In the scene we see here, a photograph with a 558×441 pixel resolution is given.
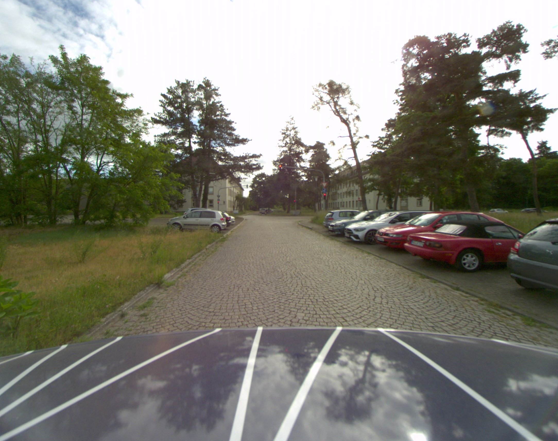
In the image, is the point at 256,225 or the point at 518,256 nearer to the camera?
the point at 518,256

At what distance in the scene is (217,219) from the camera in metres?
14.6

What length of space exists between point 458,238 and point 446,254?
1429mm

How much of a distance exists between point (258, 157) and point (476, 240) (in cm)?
3127

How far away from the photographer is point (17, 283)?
482cm

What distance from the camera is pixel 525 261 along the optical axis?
4546 millimetres

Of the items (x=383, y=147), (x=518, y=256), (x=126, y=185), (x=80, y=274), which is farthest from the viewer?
(x=383, y=147)

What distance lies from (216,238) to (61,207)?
840cm

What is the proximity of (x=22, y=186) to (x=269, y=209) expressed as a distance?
207 ft

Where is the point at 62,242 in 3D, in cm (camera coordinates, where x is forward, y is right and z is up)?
(918, -908, -92)

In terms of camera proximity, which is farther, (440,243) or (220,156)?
(220,156)

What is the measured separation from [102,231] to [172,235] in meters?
3.57

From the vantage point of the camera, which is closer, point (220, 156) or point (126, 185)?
point (126, 185)

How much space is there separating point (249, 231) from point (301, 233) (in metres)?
3.73

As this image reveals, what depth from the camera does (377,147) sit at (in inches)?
1615

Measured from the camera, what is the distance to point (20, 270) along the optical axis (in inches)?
220

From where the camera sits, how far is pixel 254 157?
34375 millimetres

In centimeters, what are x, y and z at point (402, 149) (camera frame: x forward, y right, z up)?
(1973, 1001, 582)

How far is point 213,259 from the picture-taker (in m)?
7.94

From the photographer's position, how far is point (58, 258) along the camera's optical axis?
6.78m

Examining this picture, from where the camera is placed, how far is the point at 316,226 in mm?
20813

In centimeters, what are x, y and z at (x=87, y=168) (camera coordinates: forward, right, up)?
(977, -861, 232)

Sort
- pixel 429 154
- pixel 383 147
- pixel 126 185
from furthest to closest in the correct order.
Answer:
pixel 383 147 → pixel 429 154 → pixel 126 185
